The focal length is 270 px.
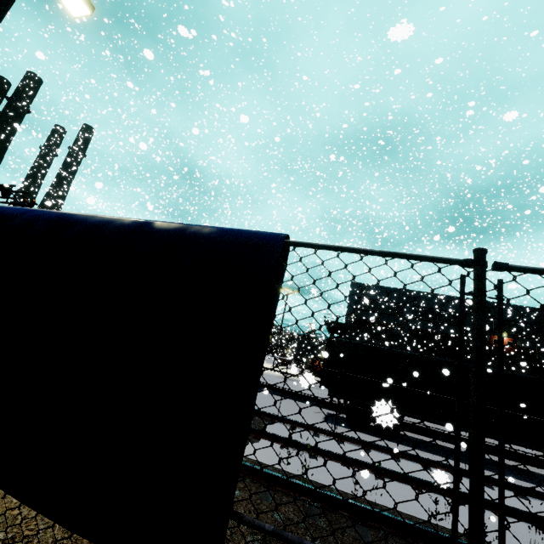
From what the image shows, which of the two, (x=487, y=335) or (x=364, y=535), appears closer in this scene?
(x=364, y=535)

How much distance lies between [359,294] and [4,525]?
43179 millimetres

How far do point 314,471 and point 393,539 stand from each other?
2.14m

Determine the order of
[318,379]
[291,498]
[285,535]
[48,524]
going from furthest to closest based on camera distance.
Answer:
[318,379] → [291,498] → [48,524] → [285,535]

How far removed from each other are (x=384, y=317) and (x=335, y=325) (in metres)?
7.35

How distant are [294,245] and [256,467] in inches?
187

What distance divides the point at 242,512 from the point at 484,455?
3.90 m

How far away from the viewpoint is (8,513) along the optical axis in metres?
2.98

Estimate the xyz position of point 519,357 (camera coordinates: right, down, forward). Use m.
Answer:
(29.95, 10.32, 32.88)

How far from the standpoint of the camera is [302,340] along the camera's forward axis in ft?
165

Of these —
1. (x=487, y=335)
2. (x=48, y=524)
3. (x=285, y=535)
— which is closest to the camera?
(x=285, y=535)

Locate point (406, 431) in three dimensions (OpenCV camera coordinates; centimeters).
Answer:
(742, 878, 1498)

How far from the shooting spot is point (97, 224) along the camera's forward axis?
2211mm

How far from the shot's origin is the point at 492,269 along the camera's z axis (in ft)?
5.06

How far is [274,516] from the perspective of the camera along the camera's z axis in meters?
3.94

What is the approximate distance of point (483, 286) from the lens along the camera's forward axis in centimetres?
150

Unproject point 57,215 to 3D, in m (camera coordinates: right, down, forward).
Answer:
(-1.88, -0.49, 2.38)

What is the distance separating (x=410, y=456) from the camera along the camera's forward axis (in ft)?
26.1

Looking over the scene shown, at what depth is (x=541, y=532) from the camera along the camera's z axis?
5.25 metres

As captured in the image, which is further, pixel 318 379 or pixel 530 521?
pixel 318 379

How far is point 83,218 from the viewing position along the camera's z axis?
2287 mm

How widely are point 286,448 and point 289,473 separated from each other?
0.94 metres

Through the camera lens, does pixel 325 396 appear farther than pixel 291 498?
Yes
